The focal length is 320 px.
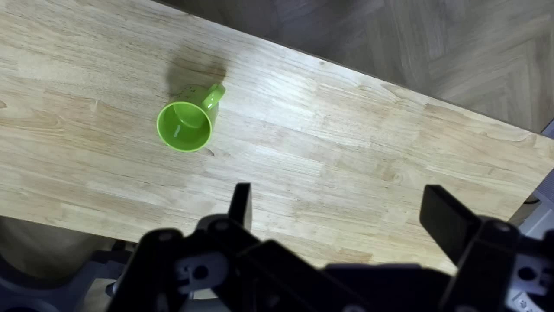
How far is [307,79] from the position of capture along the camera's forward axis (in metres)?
0.56

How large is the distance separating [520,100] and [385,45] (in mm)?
651

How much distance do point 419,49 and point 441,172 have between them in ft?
2.39

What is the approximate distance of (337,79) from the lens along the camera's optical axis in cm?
56.7

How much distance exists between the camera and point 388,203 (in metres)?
0.71

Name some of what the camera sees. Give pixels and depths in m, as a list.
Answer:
- mug (185, 123): 0.581 m

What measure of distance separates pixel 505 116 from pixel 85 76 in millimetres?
1545

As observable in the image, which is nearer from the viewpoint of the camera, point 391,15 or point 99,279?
point 391,15

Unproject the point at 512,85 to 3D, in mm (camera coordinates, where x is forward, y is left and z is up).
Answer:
(1304, -959, 297)

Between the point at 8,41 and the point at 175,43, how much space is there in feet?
0.87

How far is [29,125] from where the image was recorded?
58.3 cm

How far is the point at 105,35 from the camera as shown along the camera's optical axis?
0.52 metres

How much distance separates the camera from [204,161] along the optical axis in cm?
63.5

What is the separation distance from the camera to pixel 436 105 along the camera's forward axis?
60.0cm

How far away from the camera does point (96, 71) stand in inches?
21.35

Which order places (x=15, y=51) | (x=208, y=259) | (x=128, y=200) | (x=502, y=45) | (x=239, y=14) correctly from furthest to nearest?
(x=502, y=45) > (x=239, y=14) > (x=128, y=200) > (x=15, y=51) > (x=208, y=259)

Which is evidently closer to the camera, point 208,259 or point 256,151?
point 208,259

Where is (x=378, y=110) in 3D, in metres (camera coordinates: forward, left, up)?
(0.599, -0.187, 0.088)
